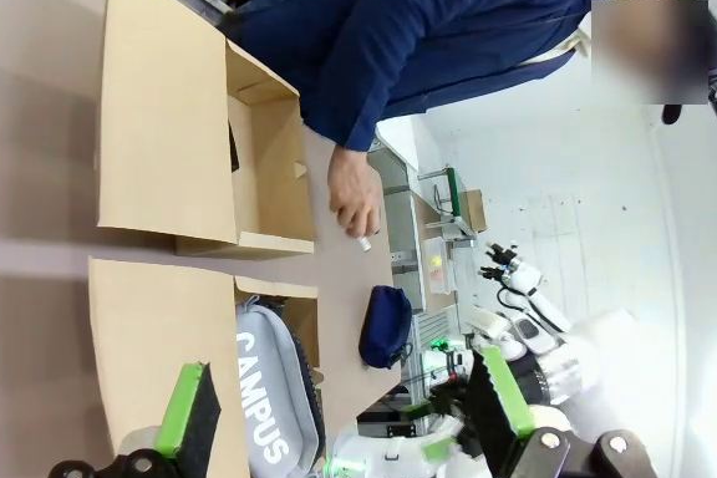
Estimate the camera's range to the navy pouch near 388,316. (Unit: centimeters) 102.5 cm
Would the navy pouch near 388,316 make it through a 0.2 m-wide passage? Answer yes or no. yes
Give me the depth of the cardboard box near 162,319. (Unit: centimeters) 31.9 cm
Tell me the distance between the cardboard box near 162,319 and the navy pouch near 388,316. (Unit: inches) 30.1 in
